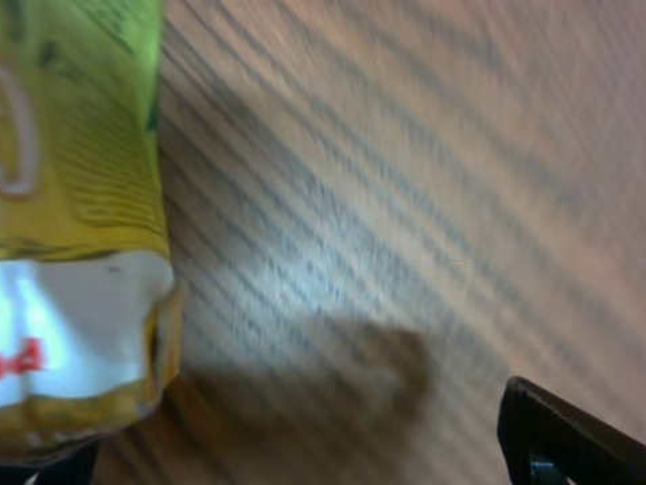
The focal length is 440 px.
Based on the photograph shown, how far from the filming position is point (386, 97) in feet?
0.387

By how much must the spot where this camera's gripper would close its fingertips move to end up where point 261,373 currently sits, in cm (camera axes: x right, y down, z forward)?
(-1.0, -0.2, 1.3)

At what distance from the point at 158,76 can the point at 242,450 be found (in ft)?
0.304

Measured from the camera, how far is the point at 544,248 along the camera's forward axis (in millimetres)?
133

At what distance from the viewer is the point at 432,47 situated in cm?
12.2

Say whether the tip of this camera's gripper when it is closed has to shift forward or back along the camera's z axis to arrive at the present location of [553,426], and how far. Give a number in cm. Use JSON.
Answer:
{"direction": "back", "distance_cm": 1.8}

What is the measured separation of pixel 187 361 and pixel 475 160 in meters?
0.094

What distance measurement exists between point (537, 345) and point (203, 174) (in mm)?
107

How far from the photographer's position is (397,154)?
4.68 inches

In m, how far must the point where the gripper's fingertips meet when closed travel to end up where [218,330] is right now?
0.026

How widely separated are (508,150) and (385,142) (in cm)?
3.9

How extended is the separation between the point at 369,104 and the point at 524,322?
0.077 meters

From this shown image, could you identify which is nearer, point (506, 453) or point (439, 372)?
point (506, 453)

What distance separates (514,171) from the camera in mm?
130

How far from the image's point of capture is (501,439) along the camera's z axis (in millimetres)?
97

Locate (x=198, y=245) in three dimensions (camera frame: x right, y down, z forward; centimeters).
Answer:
(-3.0, 0.1, 10.3)

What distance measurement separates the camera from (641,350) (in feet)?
0.472

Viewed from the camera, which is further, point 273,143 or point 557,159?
point 557,159

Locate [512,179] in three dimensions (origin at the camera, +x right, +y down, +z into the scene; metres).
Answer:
(0.055, -0.018, 0.129)

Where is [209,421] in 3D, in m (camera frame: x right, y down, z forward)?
(-0.028, 0.043, 0.104)

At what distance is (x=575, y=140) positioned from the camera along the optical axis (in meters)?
0.136

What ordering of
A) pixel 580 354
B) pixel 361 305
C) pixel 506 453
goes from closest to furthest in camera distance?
pixel 506 453 < pixel 361 305 < pixel 580 354

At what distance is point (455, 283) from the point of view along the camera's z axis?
124 mm

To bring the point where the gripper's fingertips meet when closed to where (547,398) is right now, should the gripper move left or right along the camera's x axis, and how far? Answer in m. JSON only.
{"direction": "right", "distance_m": 0.047}

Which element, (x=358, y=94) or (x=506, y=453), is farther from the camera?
(x=358, y=94)

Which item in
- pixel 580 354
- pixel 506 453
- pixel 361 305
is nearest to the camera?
pixel 506 453

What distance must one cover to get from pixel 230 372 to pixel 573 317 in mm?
103
